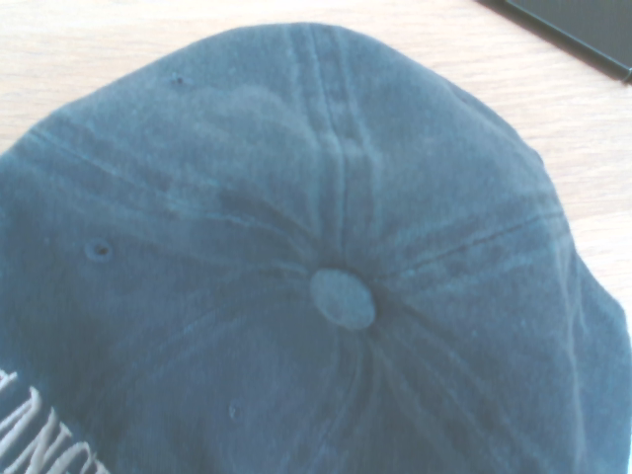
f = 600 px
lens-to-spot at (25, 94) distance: 21.8 centimetres
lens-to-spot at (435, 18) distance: 24.3 centimetres
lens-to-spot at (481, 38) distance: 24.2 centimetres
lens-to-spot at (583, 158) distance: 23.4 centimetres
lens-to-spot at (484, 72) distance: 23.8 centimetres
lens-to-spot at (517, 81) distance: 23.9 centimetres
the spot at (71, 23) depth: 22.7 centimetres
